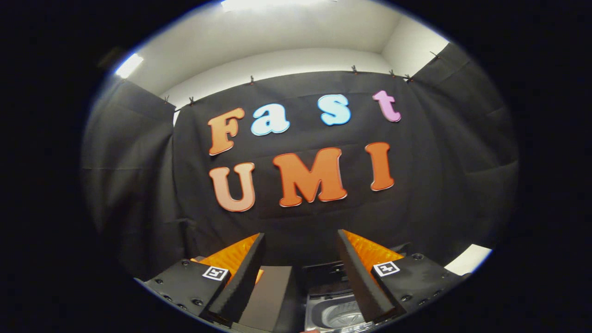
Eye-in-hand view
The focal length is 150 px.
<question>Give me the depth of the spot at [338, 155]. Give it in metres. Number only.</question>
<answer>0.799</answer>
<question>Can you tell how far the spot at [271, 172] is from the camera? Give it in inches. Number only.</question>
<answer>31.7</answer>
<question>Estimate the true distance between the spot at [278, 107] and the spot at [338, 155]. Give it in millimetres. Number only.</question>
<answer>508</answer>
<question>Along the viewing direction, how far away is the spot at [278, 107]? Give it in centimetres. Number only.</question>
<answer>86.3</answer>
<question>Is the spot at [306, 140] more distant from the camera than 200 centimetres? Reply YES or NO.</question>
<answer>NO</answer>
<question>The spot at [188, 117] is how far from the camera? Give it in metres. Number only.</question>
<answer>0.857</answer>
